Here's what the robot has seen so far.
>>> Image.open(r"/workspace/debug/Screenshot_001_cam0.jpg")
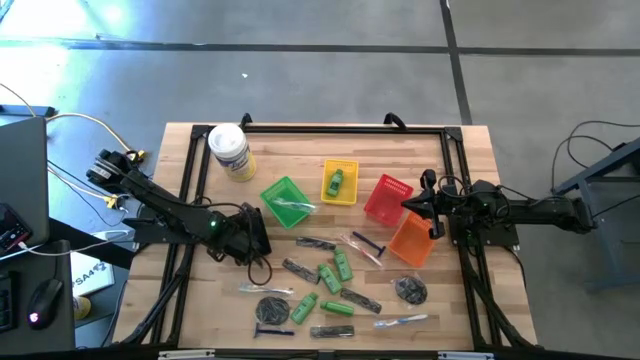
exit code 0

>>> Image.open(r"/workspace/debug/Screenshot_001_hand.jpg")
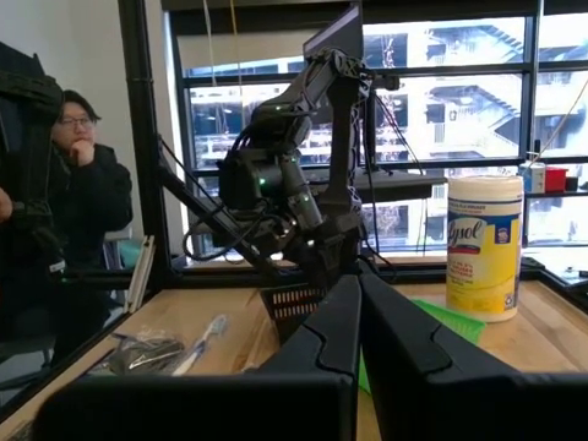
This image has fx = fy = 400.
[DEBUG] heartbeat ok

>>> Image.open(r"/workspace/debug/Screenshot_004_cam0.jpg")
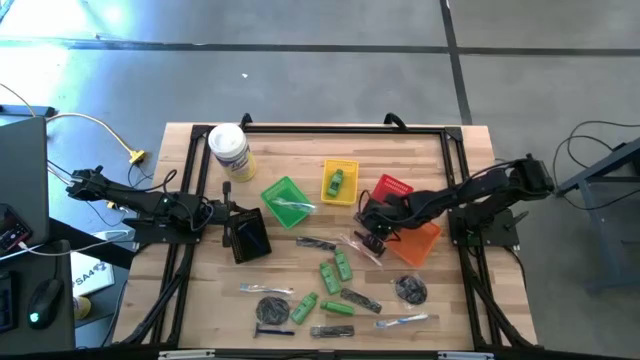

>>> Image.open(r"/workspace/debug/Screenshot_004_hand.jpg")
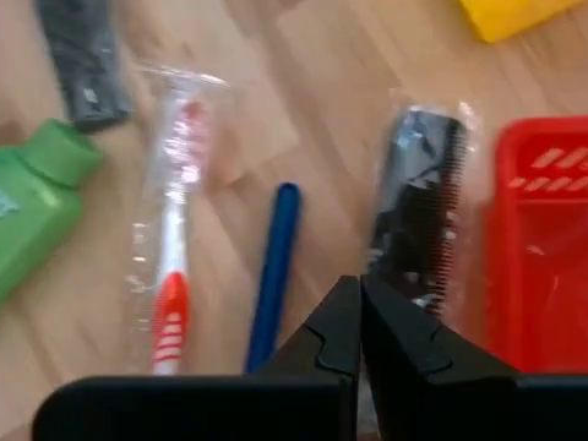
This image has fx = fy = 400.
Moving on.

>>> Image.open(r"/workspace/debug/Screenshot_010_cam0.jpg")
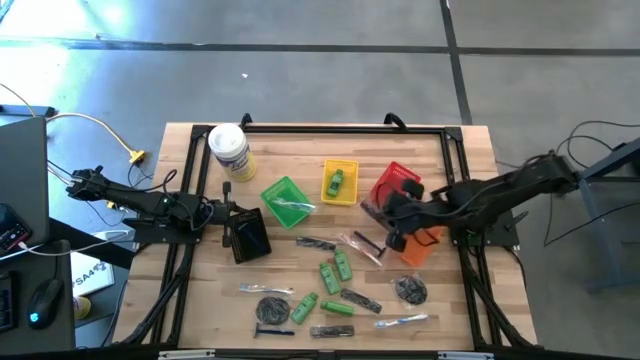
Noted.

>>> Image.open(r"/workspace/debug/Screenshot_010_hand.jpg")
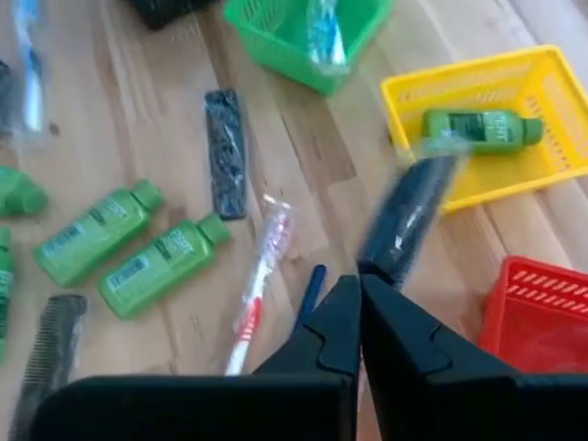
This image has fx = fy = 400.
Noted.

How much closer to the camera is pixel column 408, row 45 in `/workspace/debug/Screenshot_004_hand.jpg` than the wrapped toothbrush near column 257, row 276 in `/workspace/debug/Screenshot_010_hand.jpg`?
147 millimeters
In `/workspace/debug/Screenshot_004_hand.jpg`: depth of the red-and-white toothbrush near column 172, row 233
154 millimeters
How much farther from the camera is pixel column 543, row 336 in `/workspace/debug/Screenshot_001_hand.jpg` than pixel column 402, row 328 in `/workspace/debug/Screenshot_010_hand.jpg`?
442 millimeters
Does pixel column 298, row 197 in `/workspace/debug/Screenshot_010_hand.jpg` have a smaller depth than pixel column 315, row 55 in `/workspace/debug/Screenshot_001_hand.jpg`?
yes
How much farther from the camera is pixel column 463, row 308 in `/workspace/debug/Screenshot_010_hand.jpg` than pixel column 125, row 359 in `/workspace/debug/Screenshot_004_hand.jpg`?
133 millimeters
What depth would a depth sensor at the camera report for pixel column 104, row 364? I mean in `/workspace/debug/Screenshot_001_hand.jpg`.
517 millimeters
